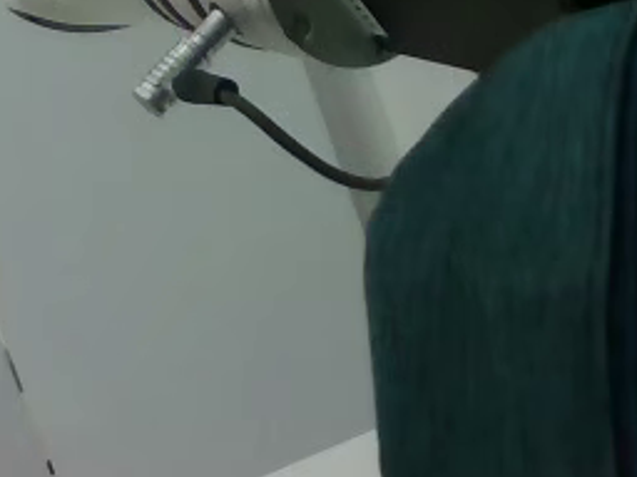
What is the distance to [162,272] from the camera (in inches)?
56.02

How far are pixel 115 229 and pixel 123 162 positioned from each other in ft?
0.211

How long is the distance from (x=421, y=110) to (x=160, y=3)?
0.870m

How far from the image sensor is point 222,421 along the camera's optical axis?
1441 mm

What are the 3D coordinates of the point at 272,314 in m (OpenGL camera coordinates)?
(-0.044, -0.072, -1.435)

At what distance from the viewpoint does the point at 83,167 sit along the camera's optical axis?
1405 millimetres

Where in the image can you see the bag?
(536, 406)

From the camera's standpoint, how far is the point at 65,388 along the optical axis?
142.2 cm

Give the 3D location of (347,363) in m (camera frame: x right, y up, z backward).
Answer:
(0.027, -0.120, -1.446)

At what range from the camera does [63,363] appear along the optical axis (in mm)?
1420

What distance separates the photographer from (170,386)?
143.3cm

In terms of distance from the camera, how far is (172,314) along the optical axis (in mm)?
1428

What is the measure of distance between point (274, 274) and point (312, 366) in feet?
0.313

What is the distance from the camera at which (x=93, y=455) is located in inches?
56.29

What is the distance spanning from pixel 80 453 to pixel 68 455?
12 mm
